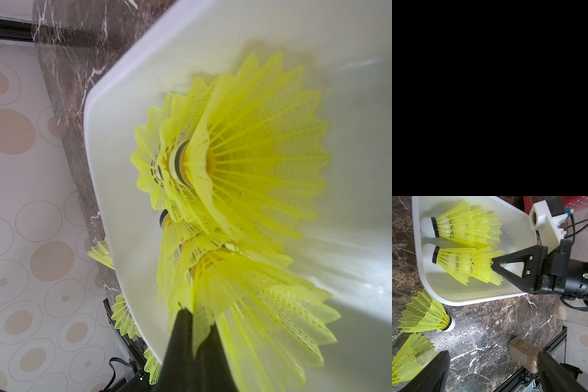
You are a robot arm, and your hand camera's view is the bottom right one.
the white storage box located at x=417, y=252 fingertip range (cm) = 13
